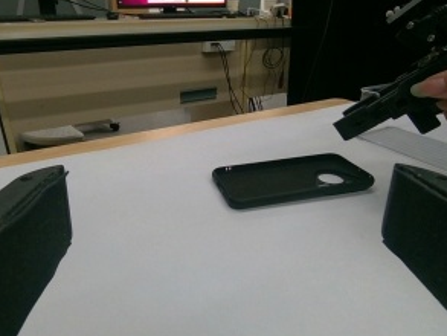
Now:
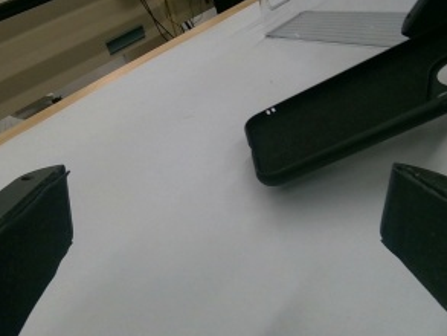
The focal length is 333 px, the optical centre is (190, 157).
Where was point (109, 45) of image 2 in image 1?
[182, 94]
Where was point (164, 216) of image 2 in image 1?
[262, 253]
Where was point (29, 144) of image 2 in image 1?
[134, 156]
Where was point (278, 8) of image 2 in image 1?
hidden
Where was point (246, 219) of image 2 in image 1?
[339, 279]
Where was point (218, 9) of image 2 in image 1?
[290, 97]
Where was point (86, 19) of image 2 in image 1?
[172, 67]
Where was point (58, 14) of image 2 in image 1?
[152, 56]
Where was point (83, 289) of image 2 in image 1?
[189, 287]
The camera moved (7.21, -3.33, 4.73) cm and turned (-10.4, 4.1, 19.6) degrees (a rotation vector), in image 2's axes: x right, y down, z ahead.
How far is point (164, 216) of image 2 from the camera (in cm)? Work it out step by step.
Match in image 1: (262, 253)
Lens distortion: small
With the camera's turn undone = (262, 253) rotated by (10.4, -4.1, -19.6) degrees = (253, 166)
Parallax in x = 253 - 164 = 89 px
Pixels from centre = 253 - 190 = 63 px
Depth = (focal length * move right - pixels from centre * move ahead) / parallax = (333 * 7.21 - 63 * 4.73) / 89 = (2400.93 - 297.99) / 89 = 2102.94 / 89 = 23.6 cm
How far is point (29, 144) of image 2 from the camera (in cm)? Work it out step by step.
Match in image 1: (134, 156)
Lens distortion: small
With the camera's turn undone = (134, 156) rotated by (10.4, -4.1, -19.6) degrees = (101, 119)
Parallax in x = 101 - 29 = 72 px
Pixels from centre = 101 - 190 = -89 px
Depth = (focal length * move right - pixels from centre * move ahead) / parallax = (333 * 7.21 - (-89) * 4.73) / 72 = (2400.93 - (-420.97)) / 72 = 2821.9 / 72 = 39.2 cm
